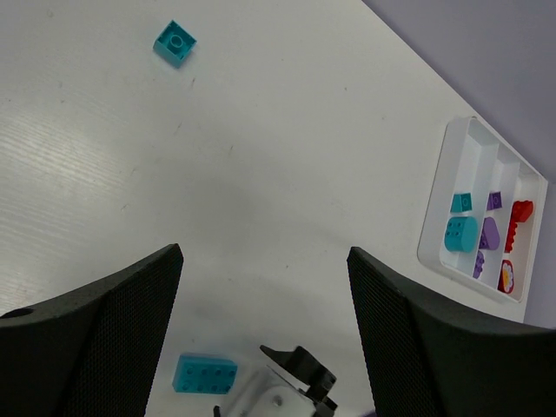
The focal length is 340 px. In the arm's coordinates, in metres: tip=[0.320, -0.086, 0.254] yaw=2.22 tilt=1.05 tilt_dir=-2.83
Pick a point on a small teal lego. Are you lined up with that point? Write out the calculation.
Small teal lego: at (175, 43)
Going straight down, the gripper lands at: (160, 242)
Error right in the picture ≈ 0.004 m
Error up in the picture ≈ 0.213 m
Picture right, in the arm's axes = (cos(yaw), sin(yaw)) = (cos(2.22), sin(2.22)) = (-0.605, 0.797)
Picture up, in the arm's axes = (-sin(yaw), cos(yaw)) = (-0.797, -0.605)
Move = error right · picture right + error up · picture up = 0.004 · (-0.605, 0.797) + 0.213 · (-0.797, -0.605) = (-0.172, -0.126) m
New position = tip + move = (0.320, -0.086) + (-0.172, -0.126) = (0.148, -0.212) m
Distance to move = √((-0.172)² + (-0.126)²) = 0.213 m
Lined up (within 0.02 m)? 0.213 ≥ 0.02, so no
